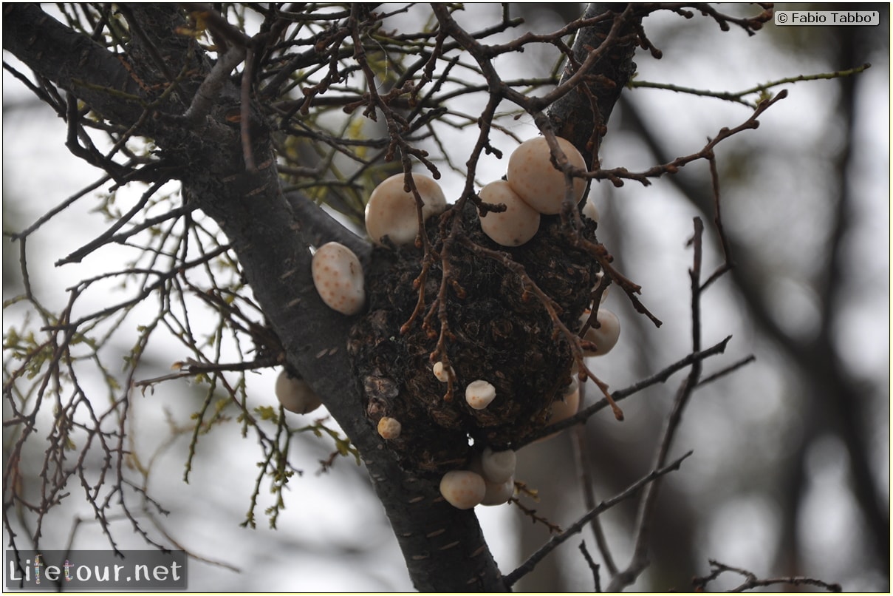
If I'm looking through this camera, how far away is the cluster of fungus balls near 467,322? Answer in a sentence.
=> Measured from the camera, the cluster of fungus balls near 467,322 is 0.335 meters away.
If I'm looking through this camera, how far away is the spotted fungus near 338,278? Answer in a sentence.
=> Measured from the camera, the spotted fungus near 338,278 is 0.361 meters away.
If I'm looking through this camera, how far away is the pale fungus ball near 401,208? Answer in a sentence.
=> Measured from the camera, the pale fungus ball near 401,208 is 0.362 meters away.
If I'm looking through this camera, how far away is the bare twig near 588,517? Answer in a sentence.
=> Measured from the camera, the bare twig near 588,517 is 0.375 meters away.
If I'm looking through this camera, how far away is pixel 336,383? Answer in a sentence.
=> Measured from the camera, pixel 336,383 is 0.370 meters away.
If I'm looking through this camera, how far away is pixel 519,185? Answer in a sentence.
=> Measured from the camera, pixel 519,185 is 0.330 meters away.
